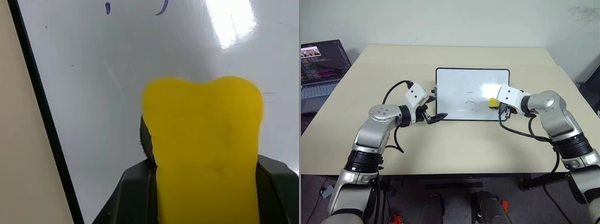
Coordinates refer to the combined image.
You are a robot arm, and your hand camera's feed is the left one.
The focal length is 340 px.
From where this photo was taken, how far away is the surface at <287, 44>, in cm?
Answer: 15 cm
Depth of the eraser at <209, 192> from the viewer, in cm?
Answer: 8 cm
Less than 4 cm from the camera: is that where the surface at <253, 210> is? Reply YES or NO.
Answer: NO
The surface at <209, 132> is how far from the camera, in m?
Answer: 0.08 m
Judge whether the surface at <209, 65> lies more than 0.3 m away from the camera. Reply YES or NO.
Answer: NO
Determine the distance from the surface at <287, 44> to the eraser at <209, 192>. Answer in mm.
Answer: 103 mm
